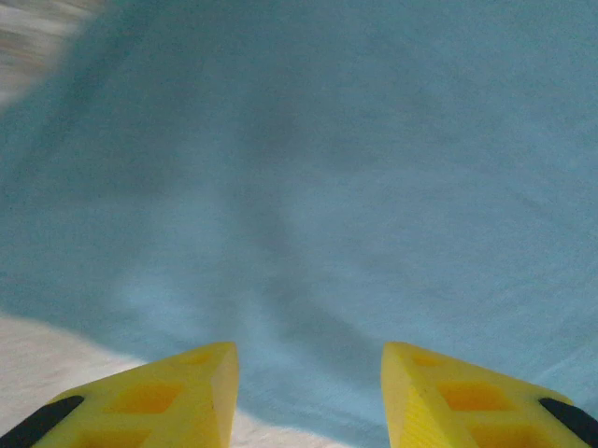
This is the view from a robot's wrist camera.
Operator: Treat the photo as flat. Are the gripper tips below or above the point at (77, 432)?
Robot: above
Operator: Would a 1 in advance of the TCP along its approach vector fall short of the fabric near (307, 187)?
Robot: yes
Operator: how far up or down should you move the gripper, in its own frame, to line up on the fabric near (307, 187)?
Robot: up 0.9 in
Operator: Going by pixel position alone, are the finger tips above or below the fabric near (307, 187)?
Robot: below
